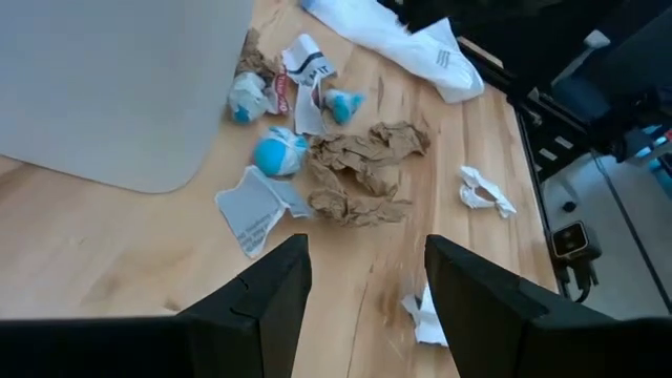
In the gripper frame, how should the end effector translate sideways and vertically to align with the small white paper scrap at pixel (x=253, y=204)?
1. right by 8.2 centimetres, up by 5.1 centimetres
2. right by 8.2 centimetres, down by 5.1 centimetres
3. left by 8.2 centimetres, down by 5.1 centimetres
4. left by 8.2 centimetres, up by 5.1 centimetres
3. left by 8.2 centimetres, down by 5.1 centimetres
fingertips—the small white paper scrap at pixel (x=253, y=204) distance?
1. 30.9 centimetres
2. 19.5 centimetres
2. 19.5 centimetres
